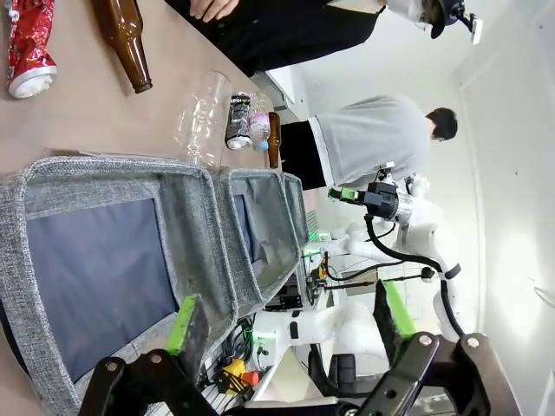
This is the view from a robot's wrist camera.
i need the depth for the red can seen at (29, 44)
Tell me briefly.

Depth: 6.9 inches.

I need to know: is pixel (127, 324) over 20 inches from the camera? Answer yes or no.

No

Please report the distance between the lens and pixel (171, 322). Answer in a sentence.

That's 15.2 inches.

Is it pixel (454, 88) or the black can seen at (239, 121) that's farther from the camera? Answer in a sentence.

Pixel (454, 88) is further away.

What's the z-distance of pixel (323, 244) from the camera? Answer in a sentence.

Its depth is about 88.8 inches.

